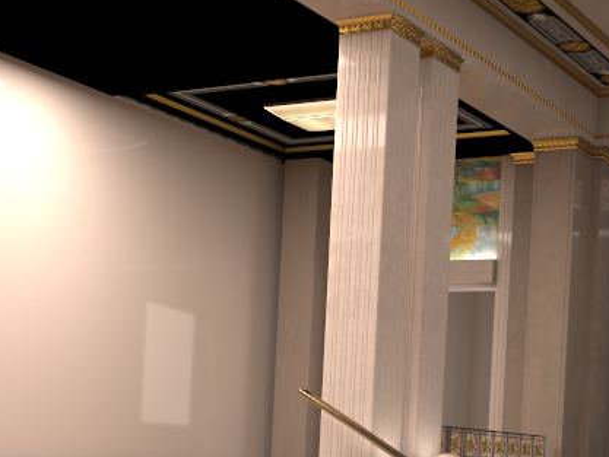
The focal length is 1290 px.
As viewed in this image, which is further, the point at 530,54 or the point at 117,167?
the point at 117,167

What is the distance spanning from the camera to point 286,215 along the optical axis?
2297 cm

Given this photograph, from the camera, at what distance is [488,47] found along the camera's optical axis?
57.0ft

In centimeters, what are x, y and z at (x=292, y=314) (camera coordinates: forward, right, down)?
(2254, -21, 148)

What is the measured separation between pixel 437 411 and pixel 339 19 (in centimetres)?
482

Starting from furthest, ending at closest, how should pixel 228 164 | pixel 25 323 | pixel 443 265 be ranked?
pixel 228 164
pixel 25 323
pixel 443 265

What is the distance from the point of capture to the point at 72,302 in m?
18.9

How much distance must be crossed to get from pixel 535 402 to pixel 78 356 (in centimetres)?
692

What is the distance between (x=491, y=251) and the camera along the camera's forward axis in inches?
846

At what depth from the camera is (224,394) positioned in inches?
853

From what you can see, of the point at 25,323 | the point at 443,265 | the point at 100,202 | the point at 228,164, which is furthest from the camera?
the point at 228,164

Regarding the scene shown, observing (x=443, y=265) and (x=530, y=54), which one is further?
(x=530, y=54)

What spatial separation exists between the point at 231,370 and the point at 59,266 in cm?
422

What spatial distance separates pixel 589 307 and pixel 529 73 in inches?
159

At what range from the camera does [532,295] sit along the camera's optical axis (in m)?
20.1

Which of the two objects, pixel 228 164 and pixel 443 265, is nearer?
pixel 443 265

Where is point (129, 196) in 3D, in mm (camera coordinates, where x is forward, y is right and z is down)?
(20061, -2600, -437)

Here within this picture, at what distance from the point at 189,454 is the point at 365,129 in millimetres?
7636

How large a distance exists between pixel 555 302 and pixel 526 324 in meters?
0.59

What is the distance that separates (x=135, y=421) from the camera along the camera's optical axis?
19.8m

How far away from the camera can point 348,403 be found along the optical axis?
1490 centimetres

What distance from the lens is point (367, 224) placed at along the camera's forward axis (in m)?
15.2

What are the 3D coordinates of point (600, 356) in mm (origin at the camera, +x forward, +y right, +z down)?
(20388, 4753, 2009)
